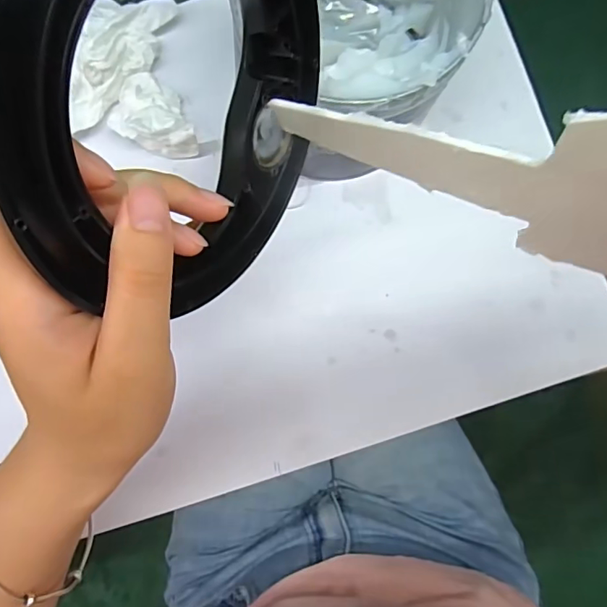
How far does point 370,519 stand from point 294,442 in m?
0.143

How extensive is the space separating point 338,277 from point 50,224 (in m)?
0.240

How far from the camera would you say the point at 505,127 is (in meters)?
0.366

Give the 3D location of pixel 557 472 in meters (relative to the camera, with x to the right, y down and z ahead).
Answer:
(0.522, 0.358, 1.125)

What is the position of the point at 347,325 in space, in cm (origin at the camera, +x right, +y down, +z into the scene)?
(2.7, 1.5, 34.5)

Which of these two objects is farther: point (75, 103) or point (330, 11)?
point (330, 11)

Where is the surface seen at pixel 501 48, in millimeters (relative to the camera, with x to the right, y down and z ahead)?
(131, -173, 374)

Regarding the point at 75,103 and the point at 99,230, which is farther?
the point at 75,103

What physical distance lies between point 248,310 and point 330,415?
0.293 feet

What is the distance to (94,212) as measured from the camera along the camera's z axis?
13.5 centimetres

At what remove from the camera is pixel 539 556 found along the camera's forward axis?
110.3 cm

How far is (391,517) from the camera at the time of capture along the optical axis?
440 mm

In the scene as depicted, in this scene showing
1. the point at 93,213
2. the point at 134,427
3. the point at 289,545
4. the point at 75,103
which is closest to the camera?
the point at 93,213

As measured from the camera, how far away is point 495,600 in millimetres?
378

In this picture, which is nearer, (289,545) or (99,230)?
(99,230)

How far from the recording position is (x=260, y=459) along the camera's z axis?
33.0 cm

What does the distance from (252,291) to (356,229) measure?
0.081 metres

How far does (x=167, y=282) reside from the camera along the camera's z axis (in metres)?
0.152

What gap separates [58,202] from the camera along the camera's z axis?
4.88 inches

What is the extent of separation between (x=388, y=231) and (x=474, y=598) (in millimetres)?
265

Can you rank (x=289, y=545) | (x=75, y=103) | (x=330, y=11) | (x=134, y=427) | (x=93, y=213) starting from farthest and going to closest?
(x=289, y=545) → (x=330, y=11) → (x=75, y=103) → (x=134, y=427) → (x=93, y=213)

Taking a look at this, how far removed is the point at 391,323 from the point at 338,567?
0.612 feet

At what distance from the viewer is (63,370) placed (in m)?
0.141
